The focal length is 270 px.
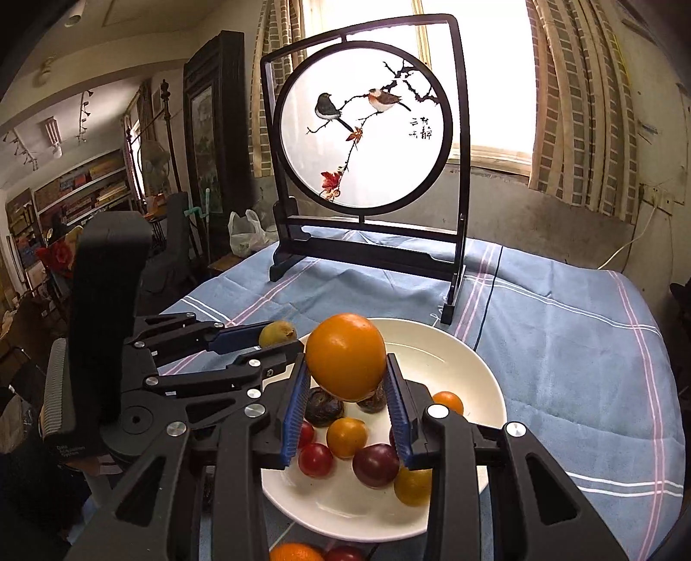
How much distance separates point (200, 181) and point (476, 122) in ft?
5.50

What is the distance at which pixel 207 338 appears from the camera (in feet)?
0.53

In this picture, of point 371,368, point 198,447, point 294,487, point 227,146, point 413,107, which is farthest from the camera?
point 227,146

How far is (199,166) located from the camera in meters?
1.44

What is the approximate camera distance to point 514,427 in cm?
6.4

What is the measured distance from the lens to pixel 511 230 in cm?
88.1

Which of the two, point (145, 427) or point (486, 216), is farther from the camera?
point (486, 216)

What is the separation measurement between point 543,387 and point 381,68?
48.0 cm

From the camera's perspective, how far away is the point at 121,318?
6.7 centimetres

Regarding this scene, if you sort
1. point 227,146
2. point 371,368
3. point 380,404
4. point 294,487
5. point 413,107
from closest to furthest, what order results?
point 371,368
point 294,487
point 380,404
point 413,107
point 227,146

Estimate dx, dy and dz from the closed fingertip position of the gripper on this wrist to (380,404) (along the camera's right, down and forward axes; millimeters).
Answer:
(32, 73, 118)

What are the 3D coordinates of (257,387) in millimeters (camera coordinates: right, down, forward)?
(-48, 50, 130)

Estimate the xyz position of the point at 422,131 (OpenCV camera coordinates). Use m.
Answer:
(0.107, -0.231, 0.317)

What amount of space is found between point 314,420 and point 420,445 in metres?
0.19

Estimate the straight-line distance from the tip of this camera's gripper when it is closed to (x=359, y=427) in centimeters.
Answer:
11.1

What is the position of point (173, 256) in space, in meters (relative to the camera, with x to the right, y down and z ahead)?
(-1.281, -0.280, 1.652)

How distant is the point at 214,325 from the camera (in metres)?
0.17

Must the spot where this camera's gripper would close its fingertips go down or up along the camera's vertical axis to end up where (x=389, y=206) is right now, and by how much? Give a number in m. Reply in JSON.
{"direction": "up", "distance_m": 0.175}

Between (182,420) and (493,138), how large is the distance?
1131mm

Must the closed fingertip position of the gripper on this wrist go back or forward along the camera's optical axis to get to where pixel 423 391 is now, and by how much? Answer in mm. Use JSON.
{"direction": "back", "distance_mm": 37}

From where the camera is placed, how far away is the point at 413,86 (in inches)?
11.09

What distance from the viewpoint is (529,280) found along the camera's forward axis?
1.384ft

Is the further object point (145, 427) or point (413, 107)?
point (413, 107)

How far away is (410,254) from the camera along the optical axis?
42.5 cm

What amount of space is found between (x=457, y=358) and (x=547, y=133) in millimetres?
807

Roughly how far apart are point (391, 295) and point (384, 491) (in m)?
0.31
